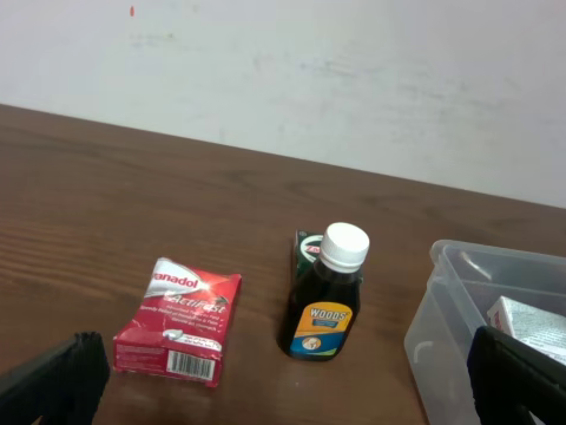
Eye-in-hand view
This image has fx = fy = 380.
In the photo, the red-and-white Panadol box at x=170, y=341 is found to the left of the gripper.
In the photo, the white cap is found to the right of the gripper.
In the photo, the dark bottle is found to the right of the gripper.
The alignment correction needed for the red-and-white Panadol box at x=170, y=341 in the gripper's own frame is 69 mm left and 110 mm down.
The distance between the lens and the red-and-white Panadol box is 245 mm.
